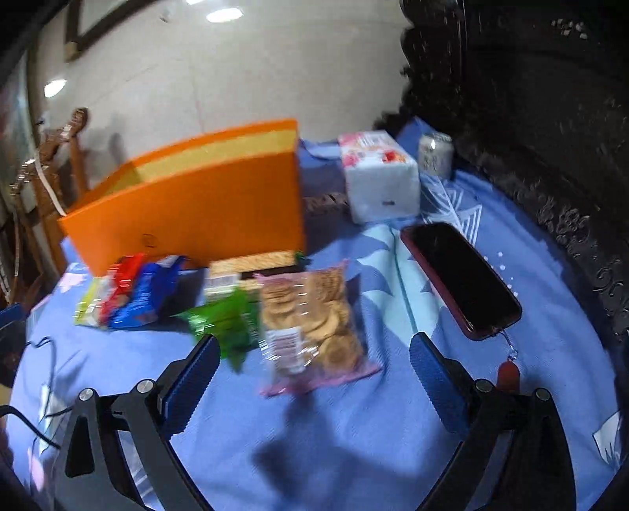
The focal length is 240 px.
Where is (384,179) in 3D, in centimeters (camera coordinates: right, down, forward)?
(7.8, -10.0, 25.4)

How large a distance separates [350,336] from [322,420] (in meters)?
0.061

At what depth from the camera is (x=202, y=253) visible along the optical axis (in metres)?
0.239

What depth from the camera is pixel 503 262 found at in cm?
22.2

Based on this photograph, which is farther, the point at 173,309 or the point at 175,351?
the point at 173,309

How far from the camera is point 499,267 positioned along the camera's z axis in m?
0.220

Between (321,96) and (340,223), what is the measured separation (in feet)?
1.089

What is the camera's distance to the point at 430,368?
8.5 cm

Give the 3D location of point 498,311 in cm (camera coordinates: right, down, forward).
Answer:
(17.0, 4.1, 17.6)

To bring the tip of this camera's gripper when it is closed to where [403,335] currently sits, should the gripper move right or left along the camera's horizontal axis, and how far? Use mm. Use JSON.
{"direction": "right", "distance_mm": 68}

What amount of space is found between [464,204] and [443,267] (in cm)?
14.7

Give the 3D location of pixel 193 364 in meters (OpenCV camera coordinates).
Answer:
(-0.048, 0.038, 0.081)

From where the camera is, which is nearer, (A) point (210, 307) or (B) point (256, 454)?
(B) point (256, 454)

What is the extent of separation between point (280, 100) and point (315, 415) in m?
0.543

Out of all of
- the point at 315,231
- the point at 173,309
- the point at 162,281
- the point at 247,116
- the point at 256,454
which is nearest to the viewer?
the point at 256,454

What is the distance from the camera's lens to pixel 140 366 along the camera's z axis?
0.167m

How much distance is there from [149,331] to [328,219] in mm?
247

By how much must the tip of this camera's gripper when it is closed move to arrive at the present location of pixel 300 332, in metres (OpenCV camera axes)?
(-0.012, 0.007, 0.029)

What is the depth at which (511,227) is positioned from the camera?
24.8 cm

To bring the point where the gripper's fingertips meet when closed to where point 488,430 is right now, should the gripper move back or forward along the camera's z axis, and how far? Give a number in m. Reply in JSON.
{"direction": "back", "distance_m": 0.087}

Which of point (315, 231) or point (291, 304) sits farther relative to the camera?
point (315, 231)

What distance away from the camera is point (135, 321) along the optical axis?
18.3 cm

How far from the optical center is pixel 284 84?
401 mm

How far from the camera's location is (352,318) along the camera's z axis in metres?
0.167

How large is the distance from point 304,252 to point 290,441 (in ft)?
0.586

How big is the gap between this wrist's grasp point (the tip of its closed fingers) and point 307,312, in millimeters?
39

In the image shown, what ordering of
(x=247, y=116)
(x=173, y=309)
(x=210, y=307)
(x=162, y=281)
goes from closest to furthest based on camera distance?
1. (x=210, y=307)
2. (x=162, y=281)
3. (x=173, y=309)
4. (x=247, y=116)
